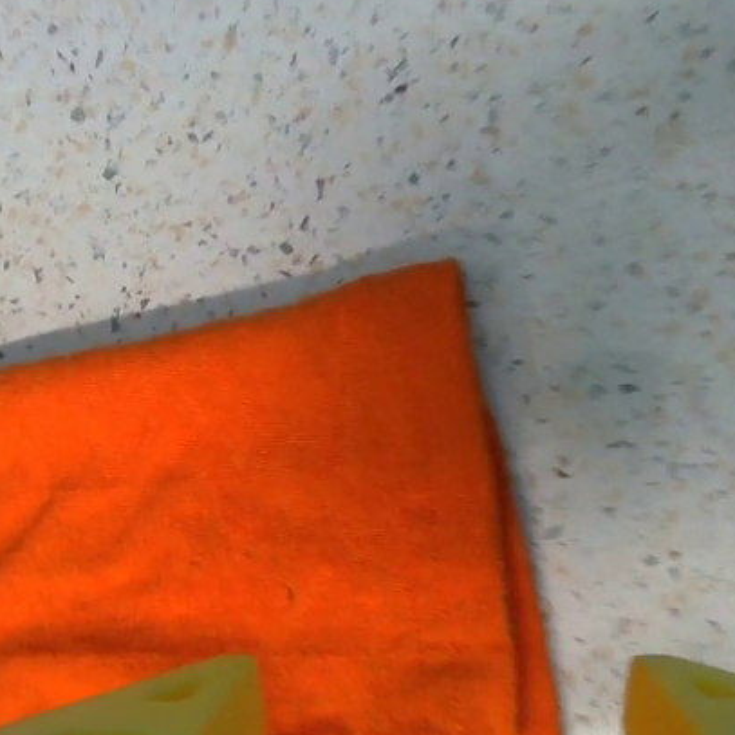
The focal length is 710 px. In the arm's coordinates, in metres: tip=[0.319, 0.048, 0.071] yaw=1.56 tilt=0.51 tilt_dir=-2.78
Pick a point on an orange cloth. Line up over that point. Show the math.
Orange cloth: pixel (275, 484)
Where the gripper would land: (496, 595)
Error right in the image ~ -0.050 m
Error up in the image ~ 0.023 m
Image right, in the arm's axes = (cos(yaw), sin(yaw)) = (cos(1.56), sin(1.56)) = (0.011, 1.000)
Image up, in the arm's axes = (-sin(yaw), cos(yaw)) = (-1.000, 0.011)
Move = error right * image right + error up * image up = -0.050 * (0.011, 1.000) + 0.023 * (-1.000, 0.011) = (-0.024, -0.050) m
Target = tip + move = (0.319, 0.048) + (-0.024, -0.050) = (0.295, -0.002) m
Distance to move = sqrt((-0.024)**2 + (-0.050)**2) = 0.055 m
Lined up before the move (within 0.02 m)? 0.055 >= 0.02, so no
